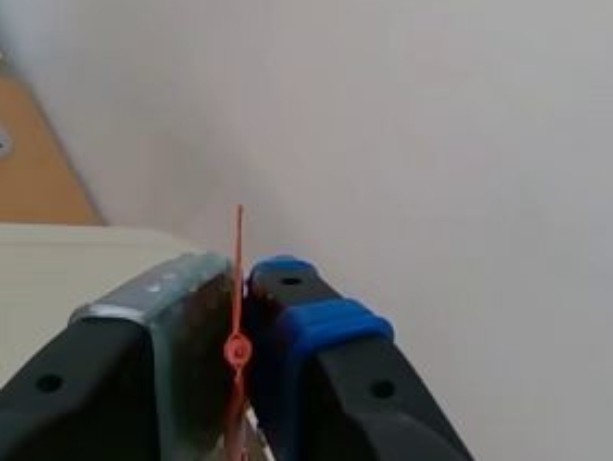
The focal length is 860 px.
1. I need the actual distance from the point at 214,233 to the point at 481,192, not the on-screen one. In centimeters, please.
approximately 31cm
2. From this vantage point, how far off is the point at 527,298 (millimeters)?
approximately 620mm
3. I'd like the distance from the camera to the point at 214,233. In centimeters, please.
approximately 85cm
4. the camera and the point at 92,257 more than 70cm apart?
no
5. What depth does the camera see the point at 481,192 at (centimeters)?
approximately 64cm
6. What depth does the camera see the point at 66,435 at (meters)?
approximately 0.08m
